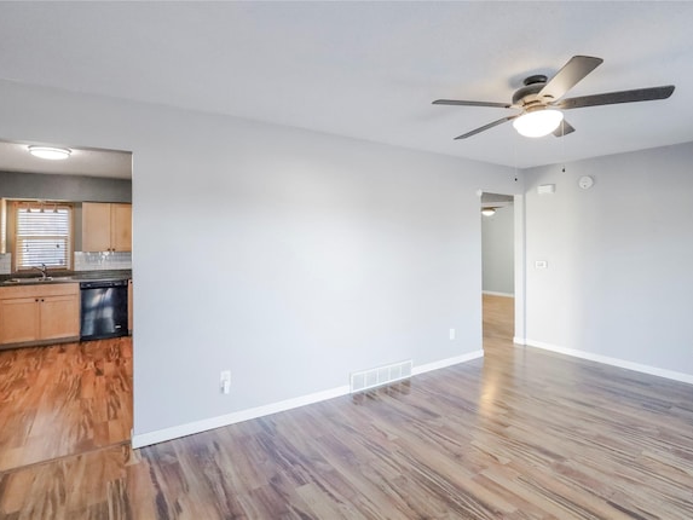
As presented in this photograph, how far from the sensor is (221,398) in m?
2.92

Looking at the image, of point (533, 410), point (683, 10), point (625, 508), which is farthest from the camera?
point (533, 410)

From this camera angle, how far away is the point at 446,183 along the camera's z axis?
174 inches

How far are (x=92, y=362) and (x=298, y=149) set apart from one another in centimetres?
379

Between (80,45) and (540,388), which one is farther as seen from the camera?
(540,388)

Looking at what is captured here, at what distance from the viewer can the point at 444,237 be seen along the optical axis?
442cm

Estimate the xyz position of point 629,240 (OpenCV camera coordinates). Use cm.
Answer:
(329, -23, 438)

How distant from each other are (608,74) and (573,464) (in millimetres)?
2497

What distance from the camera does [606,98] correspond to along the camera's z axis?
2.04 metres

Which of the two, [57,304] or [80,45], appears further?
[57,304]

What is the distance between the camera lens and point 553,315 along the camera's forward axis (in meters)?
5.07

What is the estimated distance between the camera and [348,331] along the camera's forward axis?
3.64 metres

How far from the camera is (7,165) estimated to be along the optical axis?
4719 mm

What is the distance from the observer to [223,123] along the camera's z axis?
291cm

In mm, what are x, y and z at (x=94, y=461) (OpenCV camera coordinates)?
(-1707, 1365, 2419)

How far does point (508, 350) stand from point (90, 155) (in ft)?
19.4

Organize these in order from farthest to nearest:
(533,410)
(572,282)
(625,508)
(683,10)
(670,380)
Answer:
(572,282), (670,380), (533,410), (625,508), (683,10)

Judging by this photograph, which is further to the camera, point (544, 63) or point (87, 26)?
point (544, 63)

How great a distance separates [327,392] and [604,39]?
3.23 m

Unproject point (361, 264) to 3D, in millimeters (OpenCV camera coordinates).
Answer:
(142, 42, 3711)

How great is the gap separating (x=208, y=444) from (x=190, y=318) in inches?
36.7

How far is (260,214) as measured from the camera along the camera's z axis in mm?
3091

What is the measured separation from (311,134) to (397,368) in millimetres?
2552
